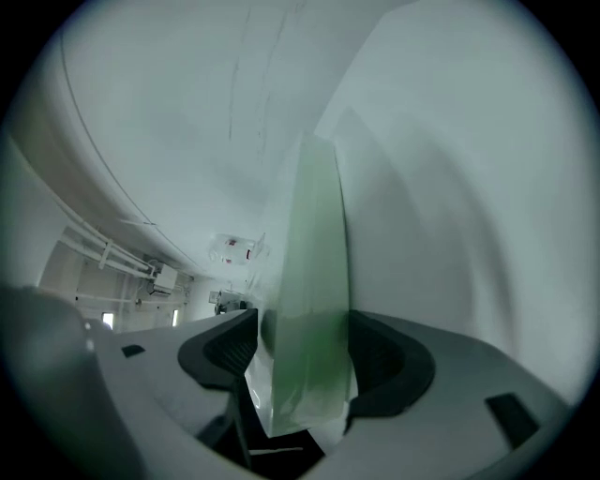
depth at the point at x=179, y=275 = 11 ft.
sensor-to-point at x=173, y=259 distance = 8 ft.
the point at x=172, y=274 distance from viewpoint = 8 ft.
